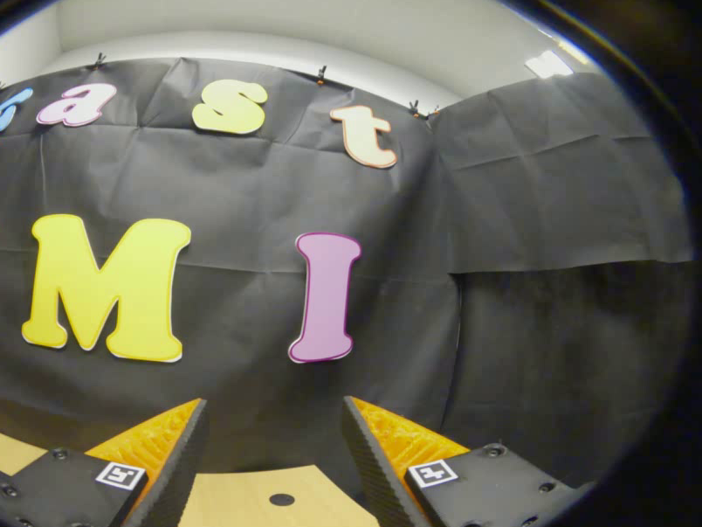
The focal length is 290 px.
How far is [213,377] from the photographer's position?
1.528 ft

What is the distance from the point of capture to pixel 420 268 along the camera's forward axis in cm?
82.3

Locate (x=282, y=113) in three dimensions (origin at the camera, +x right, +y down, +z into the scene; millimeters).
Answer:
(-167, -515, 712)

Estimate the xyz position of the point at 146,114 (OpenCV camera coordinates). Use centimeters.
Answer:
(-47.8, -46.5, 48.2)

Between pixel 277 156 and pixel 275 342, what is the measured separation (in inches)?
20.73

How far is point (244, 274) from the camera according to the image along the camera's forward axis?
54.0cm

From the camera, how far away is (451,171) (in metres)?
0.936

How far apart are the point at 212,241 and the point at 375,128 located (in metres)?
0.697

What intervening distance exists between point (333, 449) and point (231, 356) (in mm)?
441

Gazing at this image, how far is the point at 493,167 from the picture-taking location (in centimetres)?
79.4

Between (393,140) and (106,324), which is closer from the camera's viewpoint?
(106,324)

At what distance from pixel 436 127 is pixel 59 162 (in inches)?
49.43

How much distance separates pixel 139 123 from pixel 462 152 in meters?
1.013

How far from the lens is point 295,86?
0.765 m

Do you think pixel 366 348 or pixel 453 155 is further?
pixel 453 155

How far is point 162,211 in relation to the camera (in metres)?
0.470

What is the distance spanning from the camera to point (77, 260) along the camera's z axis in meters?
0.344

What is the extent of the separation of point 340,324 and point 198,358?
1.055 feet

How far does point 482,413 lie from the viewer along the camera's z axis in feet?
2.304

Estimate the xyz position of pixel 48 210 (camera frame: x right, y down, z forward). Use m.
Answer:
(-0.603, -0.157, 0.311)

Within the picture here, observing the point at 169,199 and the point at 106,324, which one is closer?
the point at 106,324

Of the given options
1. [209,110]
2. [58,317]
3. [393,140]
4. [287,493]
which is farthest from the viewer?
[393,140]

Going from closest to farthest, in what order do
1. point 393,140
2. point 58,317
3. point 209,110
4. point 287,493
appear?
point 58,317 → point 287,493 → point 209,110 → point 393,140
